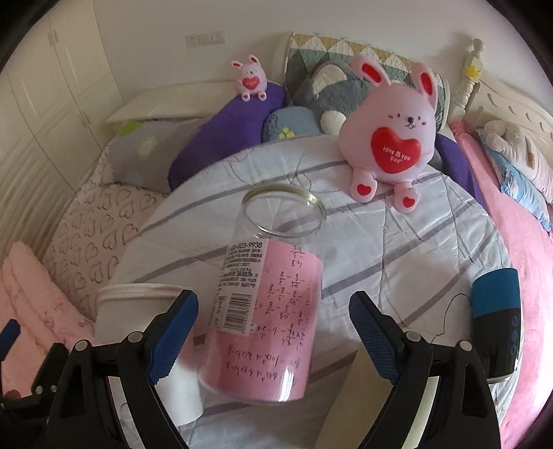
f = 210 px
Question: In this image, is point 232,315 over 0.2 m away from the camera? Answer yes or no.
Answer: No

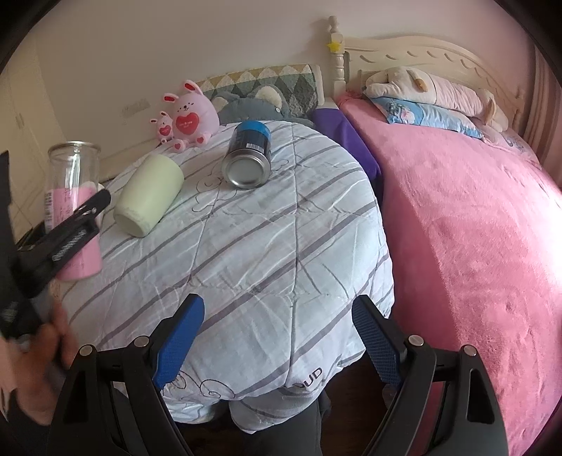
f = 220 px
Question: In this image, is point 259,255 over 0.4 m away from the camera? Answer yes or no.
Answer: No

